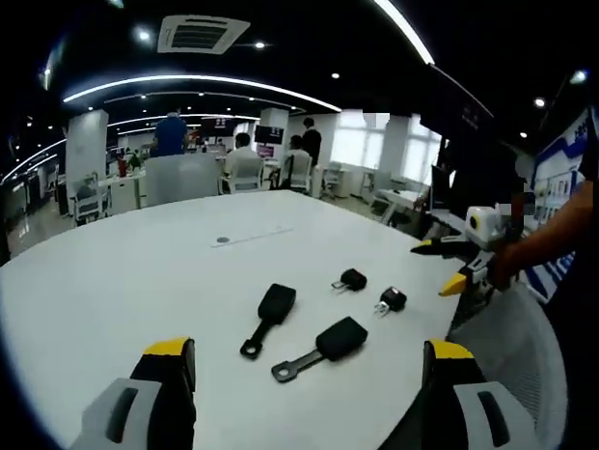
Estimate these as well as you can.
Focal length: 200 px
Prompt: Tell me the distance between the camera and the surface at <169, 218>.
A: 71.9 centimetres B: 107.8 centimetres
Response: A: 71.9 centimetres

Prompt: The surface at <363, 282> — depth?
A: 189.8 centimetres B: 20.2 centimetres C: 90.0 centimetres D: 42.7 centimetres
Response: D: 42.7 centimetres

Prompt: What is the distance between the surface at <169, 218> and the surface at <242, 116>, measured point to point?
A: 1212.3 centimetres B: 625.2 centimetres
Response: B: 625.2 centimetres

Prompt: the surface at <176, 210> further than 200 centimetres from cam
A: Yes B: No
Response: B: No

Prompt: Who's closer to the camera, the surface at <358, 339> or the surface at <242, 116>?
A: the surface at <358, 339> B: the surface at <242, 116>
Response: A: the surface at <358, 339>

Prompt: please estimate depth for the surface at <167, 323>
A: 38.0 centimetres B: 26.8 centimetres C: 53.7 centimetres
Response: B: 26.8 centimetres

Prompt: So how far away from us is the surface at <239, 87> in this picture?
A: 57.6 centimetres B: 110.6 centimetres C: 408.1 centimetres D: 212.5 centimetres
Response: C: 408.1 centimetres

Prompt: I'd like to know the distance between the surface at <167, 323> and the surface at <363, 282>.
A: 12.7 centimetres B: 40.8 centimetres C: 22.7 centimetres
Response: B: 40.8 centimetres

